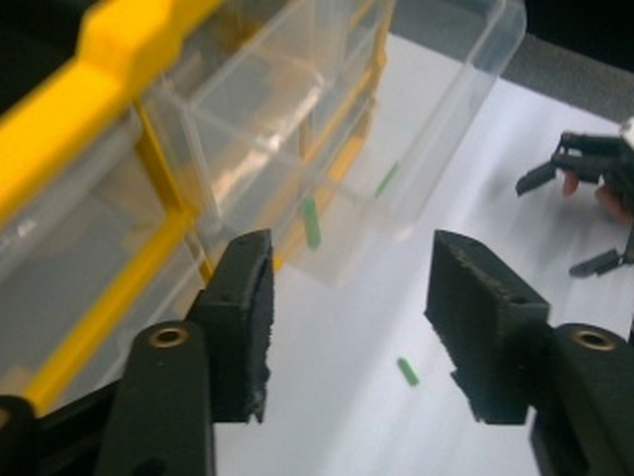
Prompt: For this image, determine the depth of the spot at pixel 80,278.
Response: 0.163m

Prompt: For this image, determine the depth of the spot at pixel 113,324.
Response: 0.187m

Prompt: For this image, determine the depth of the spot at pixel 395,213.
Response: 0.120m

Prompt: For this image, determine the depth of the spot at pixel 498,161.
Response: 0.503m

